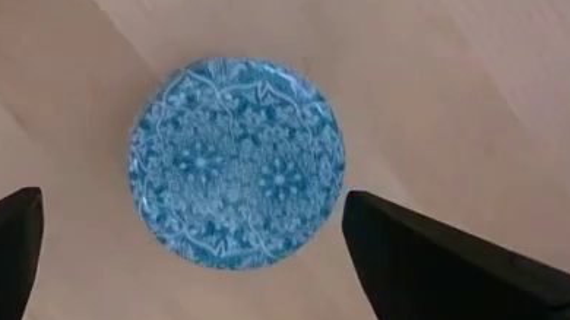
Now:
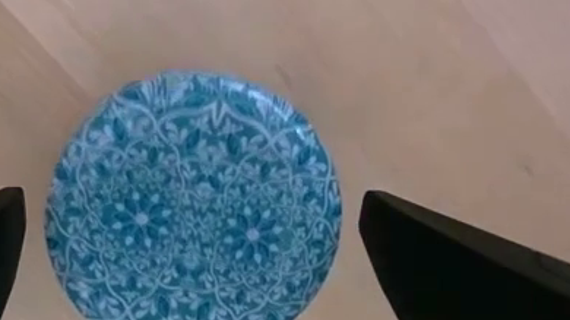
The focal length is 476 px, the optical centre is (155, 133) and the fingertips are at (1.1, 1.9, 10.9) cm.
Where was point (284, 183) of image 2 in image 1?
[305, 143]
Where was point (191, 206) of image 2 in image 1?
[237, 156]
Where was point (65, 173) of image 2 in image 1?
[147, 124]
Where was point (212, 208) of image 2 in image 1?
[252, 158]
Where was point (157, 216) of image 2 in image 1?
[211, 161]
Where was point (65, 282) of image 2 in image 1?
[140, 205]
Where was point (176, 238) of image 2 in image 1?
[223, 179]
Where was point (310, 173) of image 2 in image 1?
[325, 137]
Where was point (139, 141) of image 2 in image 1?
[204, 105]
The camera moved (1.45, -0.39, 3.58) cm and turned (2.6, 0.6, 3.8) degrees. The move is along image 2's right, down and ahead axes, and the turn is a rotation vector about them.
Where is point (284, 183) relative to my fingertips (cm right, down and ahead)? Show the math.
In image 1: (305, 143)
Lens distortion: small
With the camera's turn undone = (305, 143) rotated by (-2.6, -0.6, -3.8) degrees = (301, 155)
Parallax in y = 155 − 183 = -28 px
Pixels from centre = 155 − 133 = 22 px
Depth = (focal length × move down − pixels from centre × move ahead) / parallax = (476 × (-0.39) − 22 × 3.58) / (-28) = (-185.64 − 78.76) / (-28) = -264.4 / (-28) = 9.4 cm
Right of the camera = (x − centre x) × depth / focal length = (284 − 155) × 9.4 / 476 = 2.5 cm
Down from the camera = (y − centre y) × depth / focal length = (183 − 133) × 9.4 / 476 = 1.0 cm
Offset = (right, down, depth) − fingertips = (2.5, 1.0, 9.4) − (1.1, 1.9, 10.9) = (1.4, -0.9, -1.5) cm
Would the fingertips close on that exact spot? maybe
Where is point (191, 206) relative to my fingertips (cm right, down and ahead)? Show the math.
In image 1: (237, 156)
Lens distortion: small
With the camera's turn undone = (237, 156) rotated by (-2.6, -0.6, -3.8) degrees = (234, 172)
Parallax in x = 234 − 191 = 43 px
Pixels from centre = 234 − 155 = 79 px
Depth = (focal length × move right − pixels from centre × move ahead) / parallax = (476 × 1.45 − 79 × 3.58) / 43 = (690.2 − 282.82) / 43 = 407.38 / 43 = 9.5 cm
Right of the camera = (x − centre x) × depth / focal length = (191 − 155) × 9.5 / 476 = 0.7 cm
Down from the camera = (y − centre y) × depth / focal length = (206 − 133) × 9.5 / 476 = 1.5 cm
Offset = (right, down, depth) − fingertips = (0.7, 1.5, 9.5) − (1.1, 1.9, 10.9) = (-0.4, -0.4, -1.4) cm
Would the fingertips close on that exact spot? yes
